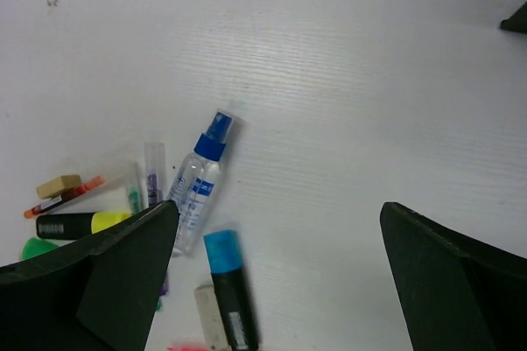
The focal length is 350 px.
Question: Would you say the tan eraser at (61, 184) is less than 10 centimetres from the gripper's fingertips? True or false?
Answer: False

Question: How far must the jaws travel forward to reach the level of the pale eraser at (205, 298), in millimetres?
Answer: Around 22 millimetres

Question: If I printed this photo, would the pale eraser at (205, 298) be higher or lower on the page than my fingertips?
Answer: Lower

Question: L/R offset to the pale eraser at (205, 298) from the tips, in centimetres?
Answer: Left 6.2 centimetres

